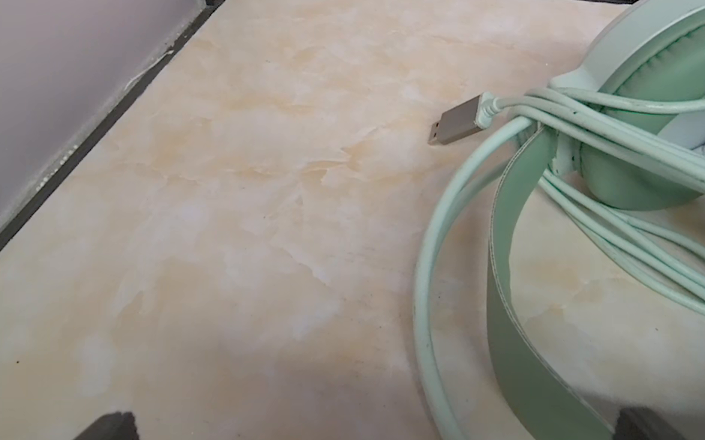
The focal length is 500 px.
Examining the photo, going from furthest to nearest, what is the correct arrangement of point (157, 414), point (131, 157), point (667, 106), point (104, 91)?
point (104, 91) > point (131, 157) > point (157, 414) > point (667, 106)

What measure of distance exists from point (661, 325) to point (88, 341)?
0.233 meters

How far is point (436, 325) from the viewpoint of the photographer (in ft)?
0.697

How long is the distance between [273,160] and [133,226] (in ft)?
0.247

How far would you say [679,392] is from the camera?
7.49 inches

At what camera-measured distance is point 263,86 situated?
31.4cm

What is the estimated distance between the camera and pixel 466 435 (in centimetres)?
18.8

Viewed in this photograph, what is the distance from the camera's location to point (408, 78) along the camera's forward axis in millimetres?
313

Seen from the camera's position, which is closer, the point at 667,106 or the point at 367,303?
the point at 667,106

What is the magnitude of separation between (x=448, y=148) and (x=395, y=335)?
0.108 metres

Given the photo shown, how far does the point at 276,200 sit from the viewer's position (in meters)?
0.258

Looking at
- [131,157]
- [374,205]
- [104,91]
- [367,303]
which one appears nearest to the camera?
[367,303]

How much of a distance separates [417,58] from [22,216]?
242 mm

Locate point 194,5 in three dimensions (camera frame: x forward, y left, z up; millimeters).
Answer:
(444, 142, 184)

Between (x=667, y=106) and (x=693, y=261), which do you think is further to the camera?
(x=693, y=261)

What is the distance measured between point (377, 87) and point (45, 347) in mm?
210

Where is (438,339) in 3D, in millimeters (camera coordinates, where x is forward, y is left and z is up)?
(209, -35, -44)

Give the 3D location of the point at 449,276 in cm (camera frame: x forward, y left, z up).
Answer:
(22.6, -4.4, -2.2)

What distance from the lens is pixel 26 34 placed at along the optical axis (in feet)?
1.004

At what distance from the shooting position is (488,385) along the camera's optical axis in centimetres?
19.7

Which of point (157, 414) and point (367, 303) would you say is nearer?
point (157, 414)

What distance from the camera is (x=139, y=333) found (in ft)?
0.716

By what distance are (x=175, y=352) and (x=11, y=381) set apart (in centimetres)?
6.2
